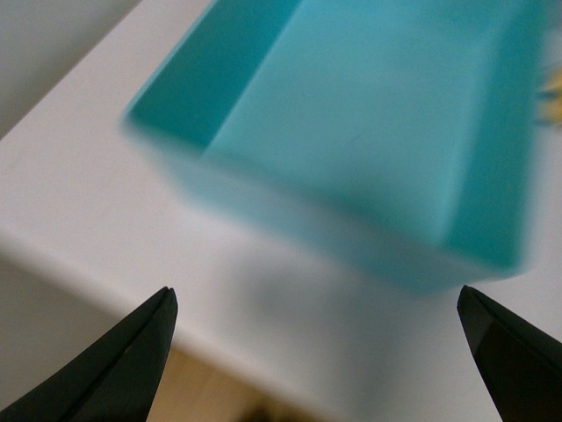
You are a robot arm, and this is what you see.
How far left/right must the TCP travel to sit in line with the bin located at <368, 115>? Right by 2.9 in
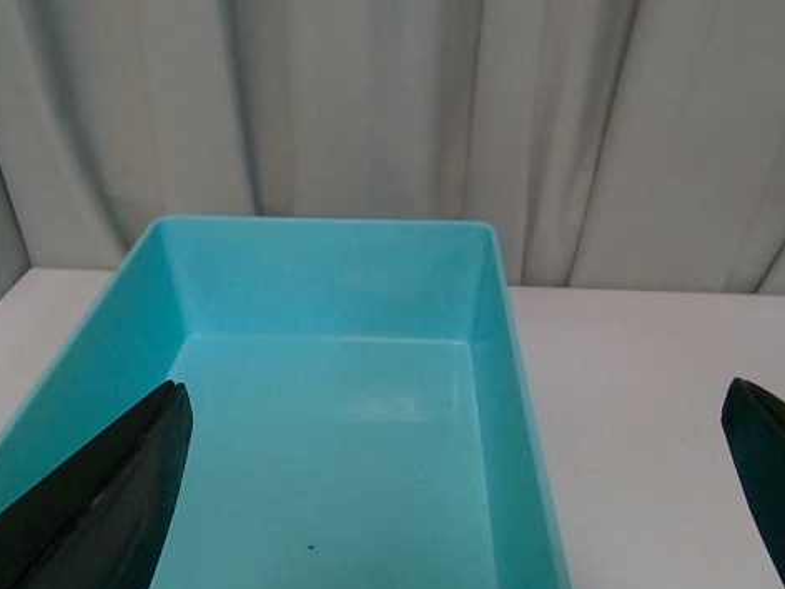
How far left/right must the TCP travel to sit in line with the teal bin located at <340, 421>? Left by 1.6 in
